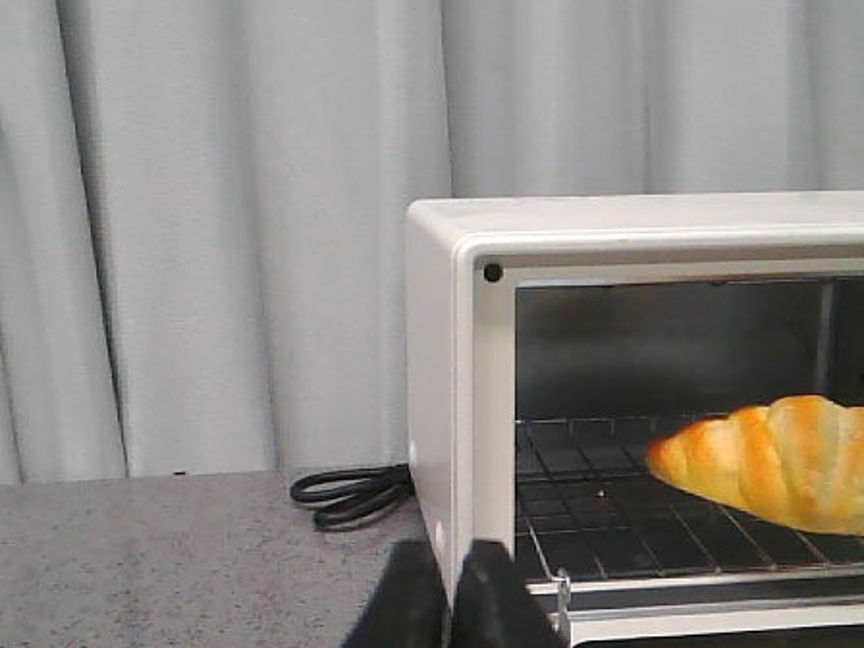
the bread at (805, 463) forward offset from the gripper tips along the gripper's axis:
25.6 centimeters.
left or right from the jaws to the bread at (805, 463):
Right.
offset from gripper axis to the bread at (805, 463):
Right by 15.3 centimeters, down by 11.6 centimeters.
